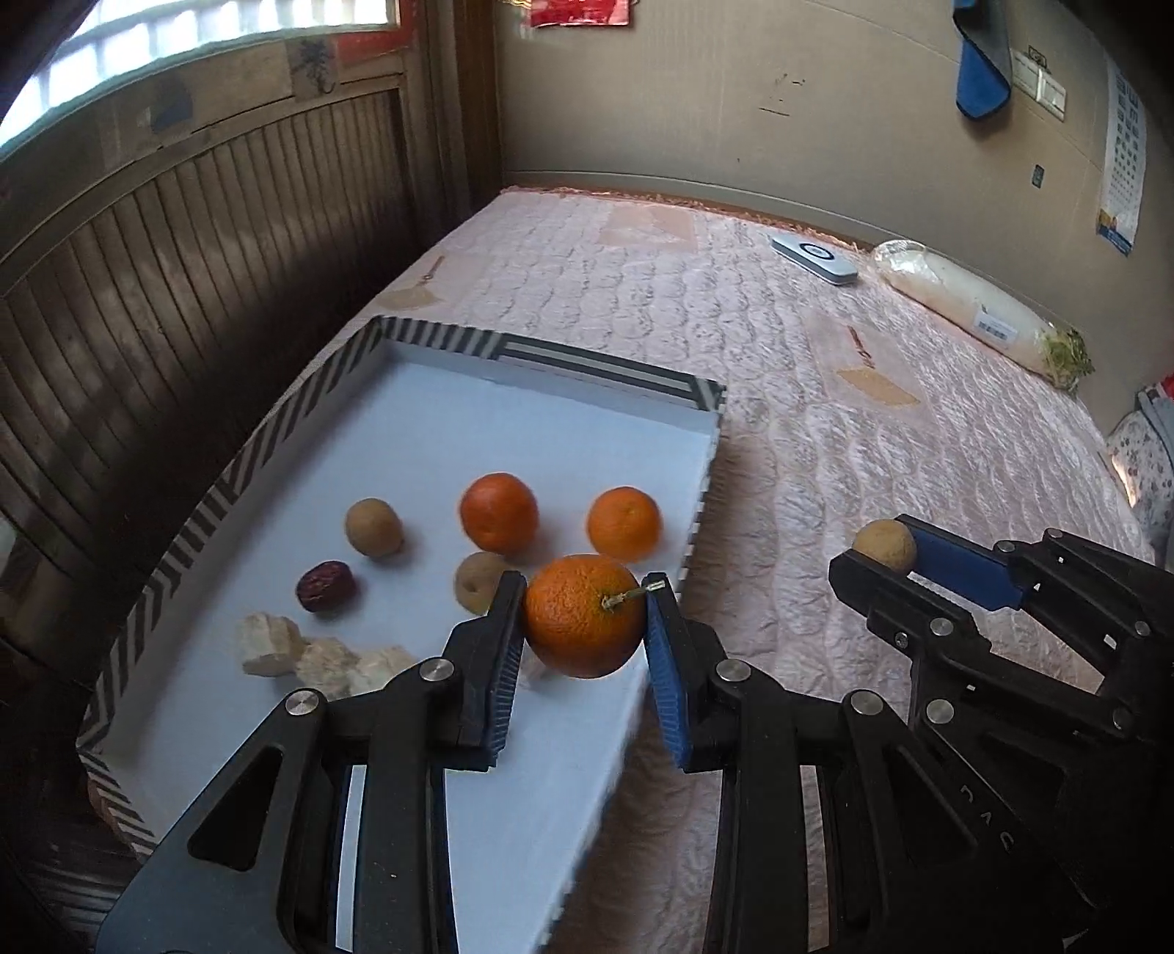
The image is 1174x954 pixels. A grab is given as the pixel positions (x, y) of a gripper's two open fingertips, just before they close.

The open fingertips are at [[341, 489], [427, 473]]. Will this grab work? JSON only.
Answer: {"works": false, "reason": "misses"}

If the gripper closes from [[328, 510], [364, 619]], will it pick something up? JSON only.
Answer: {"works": false, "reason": "slips"}

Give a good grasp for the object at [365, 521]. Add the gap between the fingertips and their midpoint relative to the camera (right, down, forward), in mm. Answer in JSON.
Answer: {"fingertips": [[359, 493], [406, 596]], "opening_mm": 66, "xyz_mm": [-93, 28, 194]}

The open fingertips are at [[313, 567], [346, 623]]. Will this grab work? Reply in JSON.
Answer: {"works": true}

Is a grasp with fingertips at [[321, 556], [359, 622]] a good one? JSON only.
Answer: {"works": true}

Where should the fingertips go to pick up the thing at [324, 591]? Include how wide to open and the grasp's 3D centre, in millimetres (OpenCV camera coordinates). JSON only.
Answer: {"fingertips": [[310, 564], [356, 622]], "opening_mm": 42, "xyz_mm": [-113, 51, 179]}

